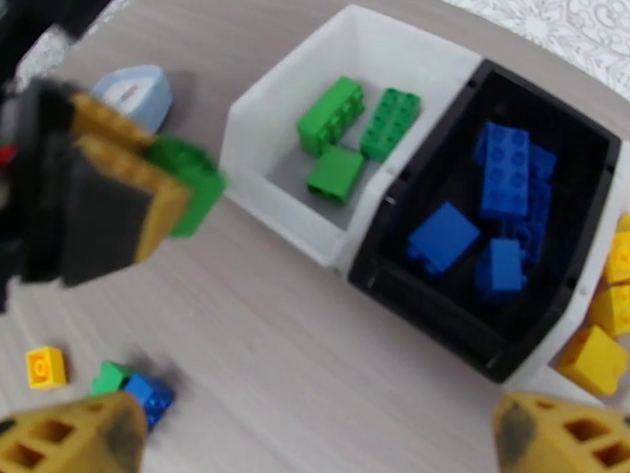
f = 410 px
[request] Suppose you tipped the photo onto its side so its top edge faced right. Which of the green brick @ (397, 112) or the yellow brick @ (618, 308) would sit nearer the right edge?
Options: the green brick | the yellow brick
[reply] the green brick
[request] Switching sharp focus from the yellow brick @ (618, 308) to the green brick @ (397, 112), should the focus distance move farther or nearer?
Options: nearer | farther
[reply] farther
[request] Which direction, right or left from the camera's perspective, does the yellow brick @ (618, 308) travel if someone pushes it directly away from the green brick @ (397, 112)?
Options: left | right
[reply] right
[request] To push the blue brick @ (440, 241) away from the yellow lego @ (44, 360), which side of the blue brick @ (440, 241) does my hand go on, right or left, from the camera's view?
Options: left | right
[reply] left
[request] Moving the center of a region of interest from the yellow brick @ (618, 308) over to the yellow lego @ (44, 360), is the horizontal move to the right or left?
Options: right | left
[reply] left
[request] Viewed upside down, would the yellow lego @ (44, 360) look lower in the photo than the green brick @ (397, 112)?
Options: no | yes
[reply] no
